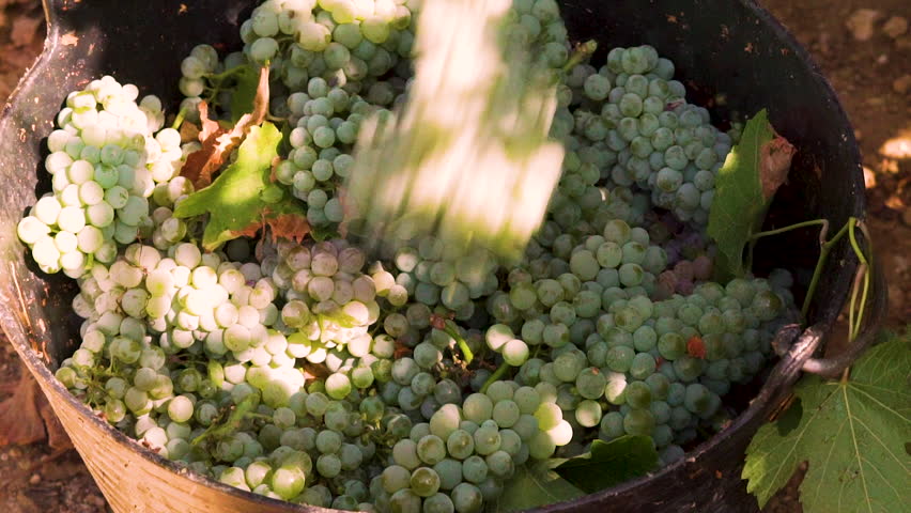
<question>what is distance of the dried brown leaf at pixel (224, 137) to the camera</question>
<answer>97.3 cm</answer>
